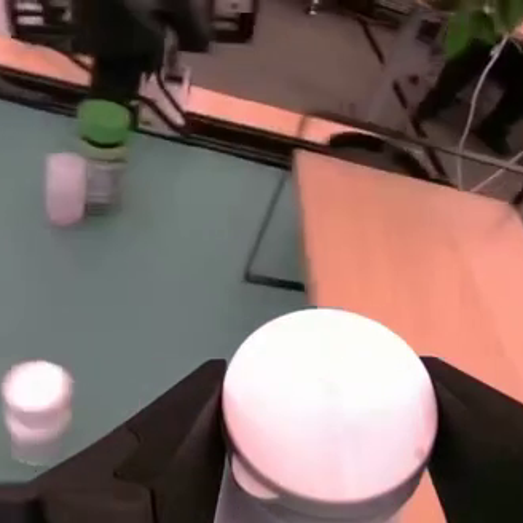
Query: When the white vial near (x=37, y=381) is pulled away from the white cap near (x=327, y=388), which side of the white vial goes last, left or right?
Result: right
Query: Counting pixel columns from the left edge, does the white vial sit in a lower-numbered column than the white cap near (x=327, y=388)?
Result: yes
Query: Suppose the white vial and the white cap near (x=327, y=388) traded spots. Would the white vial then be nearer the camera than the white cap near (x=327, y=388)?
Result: yes
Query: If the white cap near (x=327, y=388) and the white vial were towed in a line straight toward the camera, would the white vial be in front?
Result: no
